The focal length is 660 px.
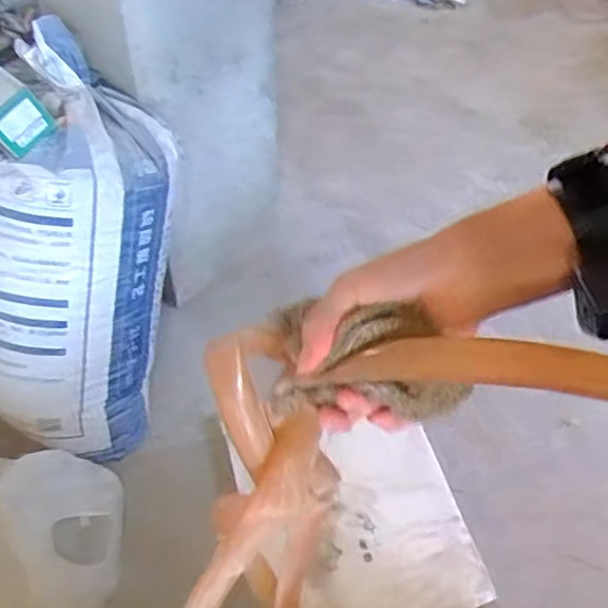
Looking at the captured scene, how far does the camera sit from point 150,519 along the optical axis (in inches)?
40.92

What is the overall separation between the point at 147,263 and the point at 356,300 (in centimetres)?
81.1

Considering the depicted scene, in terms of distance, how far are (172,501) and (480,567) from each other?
52.6 centimetres

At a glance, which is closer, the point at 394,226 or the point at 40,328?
the point at 40,328

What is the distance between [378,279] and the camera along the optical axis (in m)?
0.348

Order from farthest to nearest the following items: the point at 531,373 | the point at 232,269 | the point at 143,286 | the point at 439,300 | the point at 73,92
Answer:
the point at 232,269 > the point at 143,286 > the point at 73,92 > the point at 439,300 > the point at 531,373

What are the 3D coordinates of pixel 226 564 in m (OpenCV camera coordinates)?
(-0.054, 0.180, 0.461)

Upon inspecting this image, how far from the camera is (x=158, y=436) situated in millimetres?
1273

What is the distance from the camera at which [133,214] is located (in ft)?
3.330

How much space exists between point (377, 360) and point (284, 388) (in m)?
0.061

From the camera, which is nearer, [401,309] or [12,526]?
[401,309]

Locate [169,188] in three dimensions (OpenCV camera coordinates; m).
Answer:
(-0.221, -0.190, 1.080)

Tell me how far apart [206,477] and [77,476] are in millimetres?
220

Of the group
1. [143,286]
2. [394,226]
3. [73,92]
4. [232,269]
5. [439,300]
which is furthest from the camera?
[394,226]

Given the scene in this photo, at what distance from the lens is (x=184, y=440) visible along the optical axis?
1290 mm

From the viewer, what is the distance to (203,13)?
1042mm

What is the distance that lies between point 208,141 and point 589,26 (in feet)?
5.707

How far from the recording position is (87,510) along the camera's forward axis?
1.102 m

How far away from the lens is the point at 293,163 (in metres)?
1.799

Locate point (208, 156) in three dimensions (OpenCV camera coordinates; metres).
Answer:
(-0.187, -0.289, 1.291)

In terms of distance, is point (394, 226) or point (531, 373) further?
point (394, 226)

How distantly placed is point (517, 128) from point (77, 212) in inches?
58.33

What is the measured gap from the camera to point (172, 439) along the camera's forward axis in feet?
4.200
